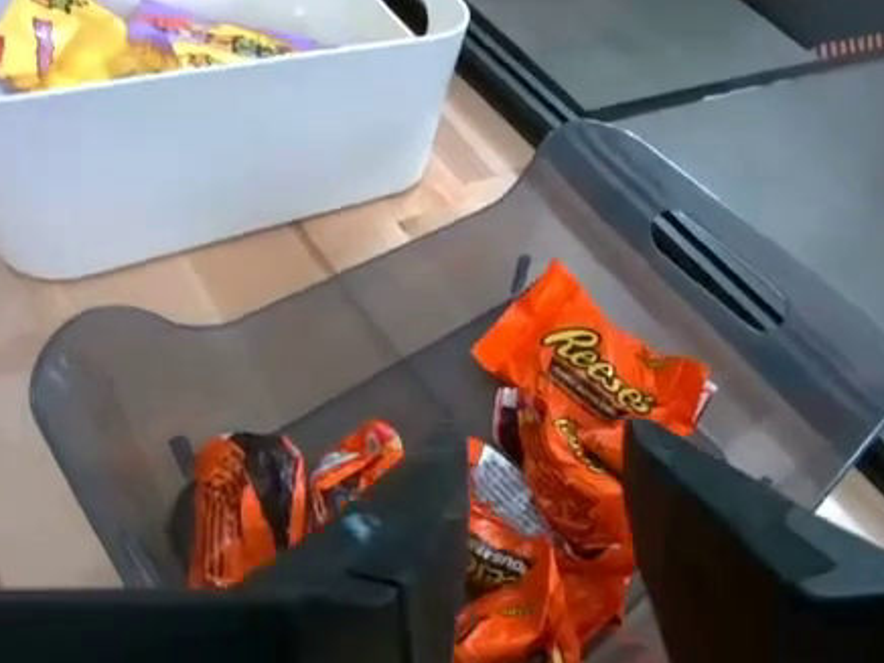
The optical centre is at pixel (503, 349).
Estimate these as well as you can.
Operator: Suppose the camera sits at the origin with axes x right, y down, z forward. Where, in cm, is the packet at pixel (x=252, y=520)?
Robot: (-6.8, 4.9, 18.2)
